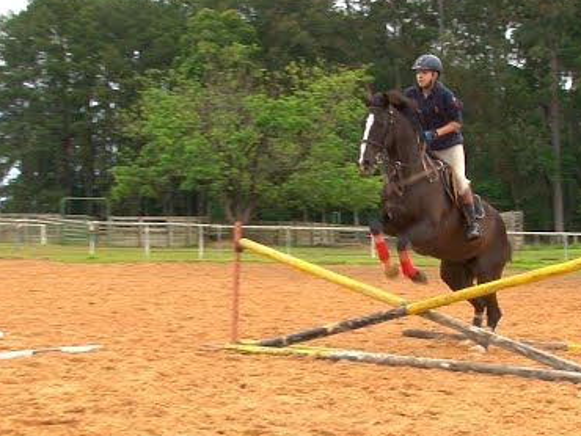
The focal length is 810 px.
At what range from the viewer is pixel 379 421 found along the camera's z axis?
16.9ft

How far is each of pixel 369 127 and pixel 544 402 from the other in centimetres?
301

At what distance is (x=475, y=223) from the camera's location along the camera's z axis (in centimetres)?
842

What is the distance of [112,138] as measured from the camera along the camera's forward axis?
53482 millimetres

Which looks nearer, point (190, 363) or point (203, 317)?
point (190, 363)

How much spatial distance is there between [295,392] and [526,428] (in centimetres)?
169

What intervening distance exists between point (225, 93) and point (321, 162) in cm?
509

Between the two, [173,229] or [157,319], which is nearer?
[157,319]

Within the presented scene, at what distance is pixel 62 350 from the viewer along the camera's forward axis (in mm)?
7324

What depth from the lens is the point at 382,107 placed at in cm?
785

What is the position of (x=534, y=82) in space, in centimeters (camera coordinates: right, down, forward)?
(1529, -851, 5168)

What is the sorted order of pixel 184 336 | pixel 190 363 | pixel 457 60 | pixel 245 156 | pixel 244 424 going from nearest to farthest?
pixel 244 424 → pixel 190 363 → pixel 184 336 → pixel 245 156 → pixel 457 60

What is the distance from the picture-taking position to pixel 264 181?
3327 cm

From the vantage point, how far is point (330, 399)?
576cm

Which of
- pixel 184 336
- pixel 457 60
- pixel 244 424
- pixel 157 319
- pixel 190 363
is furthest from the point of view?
pixel 457 60

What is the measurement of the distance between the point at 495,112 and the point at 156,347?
146 ft

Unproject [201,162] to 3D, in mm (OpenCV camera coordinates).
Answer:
(-3572, -2240, 32601)

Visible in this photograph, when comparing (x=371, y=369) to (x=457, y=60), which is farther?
(x=457, y=60)

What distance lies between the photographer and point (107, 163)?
179ft

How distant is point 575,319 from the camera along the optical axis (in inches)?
480

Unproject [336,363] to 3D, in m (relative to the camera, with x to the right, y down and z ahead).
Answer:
(0.42, 1.33, 7.45)

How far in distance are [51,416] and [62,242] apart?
26875 mm

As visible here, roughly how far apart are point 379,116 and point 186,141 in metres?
25.5
